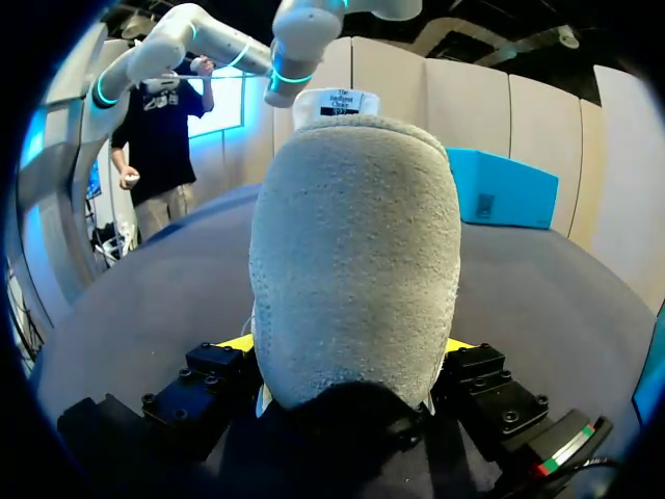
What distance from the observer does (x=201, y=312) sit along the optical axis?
154mm

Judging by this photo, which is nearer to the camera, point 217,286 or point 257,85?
point 217,286

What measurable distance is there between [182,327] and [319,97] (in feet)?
0.747

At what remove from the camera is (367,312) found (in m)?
0.055

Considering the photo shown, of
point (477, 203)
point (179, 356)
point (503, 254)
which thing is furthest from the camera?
point (477, 203)

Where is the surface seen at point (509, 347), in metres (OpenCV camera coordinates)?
(0.122, 0.069, 0.119)

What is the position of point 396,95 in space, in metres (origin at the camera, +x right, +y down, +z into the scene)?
(0.399, -1.288, 1.376)

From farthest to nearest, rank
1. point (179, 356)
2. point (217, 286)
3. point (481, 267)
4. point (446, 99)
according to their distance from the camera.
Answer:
point (446, 99) → point (481, 267) → point (217, 286) → point (179, 356)

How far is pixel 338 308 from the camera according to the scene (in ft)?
0.180

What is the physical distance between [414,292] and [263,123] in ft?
6.789

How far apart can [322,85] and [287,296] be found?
1.859m

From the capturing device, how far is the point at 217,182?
1.649 m

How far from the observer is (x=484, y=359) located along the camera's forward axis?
6.4cm

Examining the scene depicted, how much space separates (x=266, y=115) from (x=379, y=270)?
6.809ft

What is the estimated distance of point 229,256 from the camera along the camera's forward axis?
0.813 ft

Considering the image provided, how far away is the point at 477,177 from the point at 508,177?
8.3 cm

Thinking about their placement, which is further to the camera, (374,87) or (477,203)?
(374,87)

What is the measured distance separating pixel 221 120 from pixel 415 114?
167.1 centimetres

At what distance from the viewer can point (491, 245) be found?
0.282 m

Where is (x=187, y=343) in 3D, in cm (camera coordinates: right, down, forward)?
(-11.9, 6.6, 12.3)

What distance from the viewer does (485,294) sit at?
0.180 m

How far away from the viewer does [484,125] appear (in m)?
1.380

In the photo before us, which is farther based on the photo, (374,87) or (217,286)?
(374,87)
